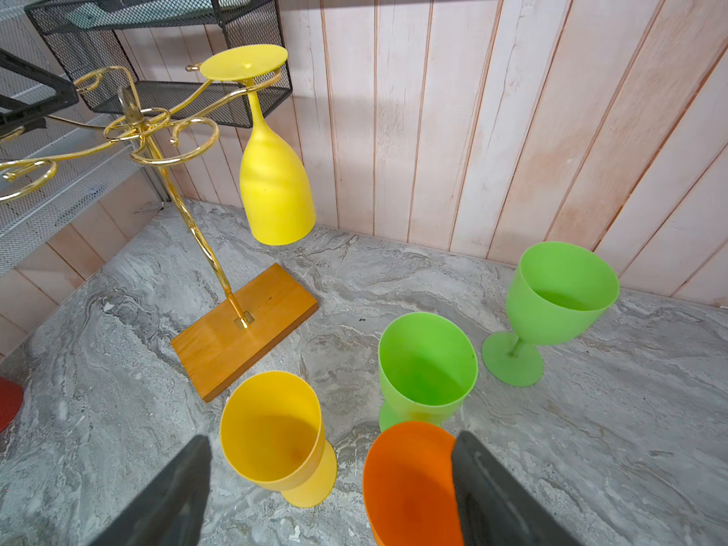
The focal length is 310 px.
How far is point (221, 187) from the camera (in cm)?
74.0
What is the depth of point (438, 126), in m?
0.455
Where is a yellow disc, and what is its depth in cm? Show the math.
Pixel: (244, 62)
Opposite edges: (201, 73), (286, 52)
Apparent span = √((286 - 201)² + (73 - 52)²) = 88 px
True span ≈ 7.5 cm
Distance = focal length · true span / apparent span = 310 · 7.5 / 88 = 26.4 cm
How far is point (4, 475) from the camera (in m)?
0.423
